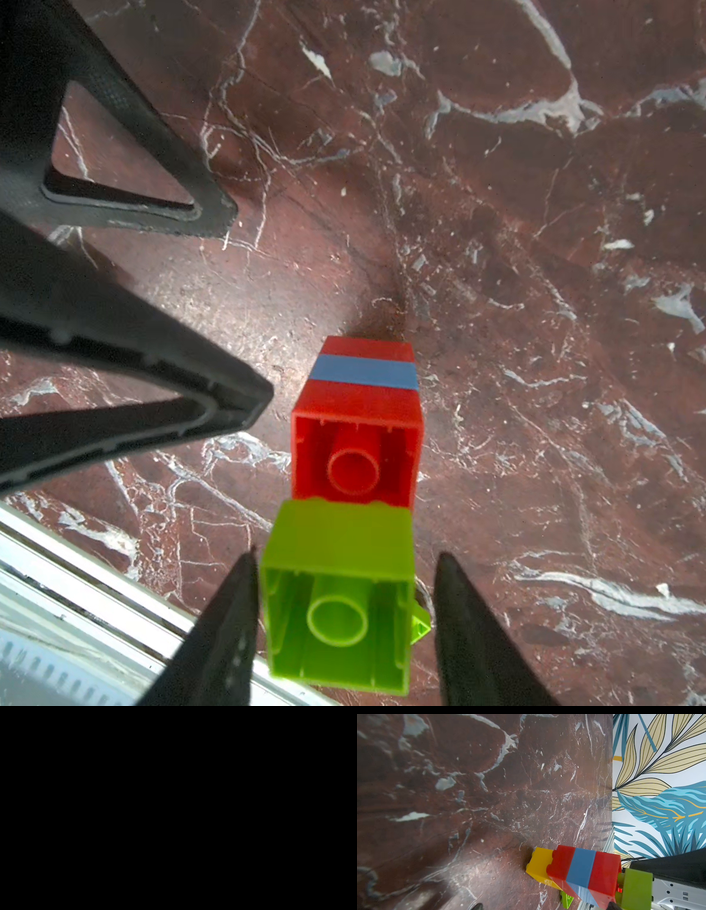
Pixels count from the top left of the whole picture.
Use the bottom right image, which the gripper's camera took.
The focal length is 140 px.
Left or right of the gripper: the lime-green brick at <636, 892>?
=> Right
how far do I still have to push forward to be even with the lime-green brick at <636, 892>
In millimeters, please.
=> 13 mm
